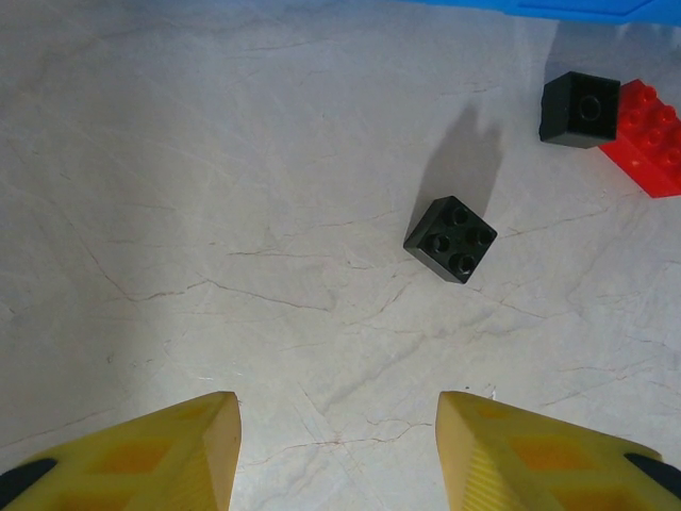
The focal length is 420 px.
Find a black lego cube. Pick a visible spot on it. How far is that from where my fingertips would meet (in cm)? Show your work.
Where the fingertips would meet: at (338, 415), depth ≈ 9.3 cm
Black lego cube: at (450, 240), depth ≈ 19.6 cm
Forward = object depth - fingertip depth = 19.6 - 9.3 = 10.3 cm
Right of the fingertips ≈ 5.4 cm
Down from the fingertips ≈ -4.3 cm
Straight-line distance = √(forward² + right² + down²) = √(10.3² + 5.4² + (-4.3)²) = 12.4 cm
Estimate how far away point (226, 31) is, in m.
0.196
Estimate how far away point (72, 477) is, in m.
0.059
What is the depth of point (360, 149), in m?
0.211
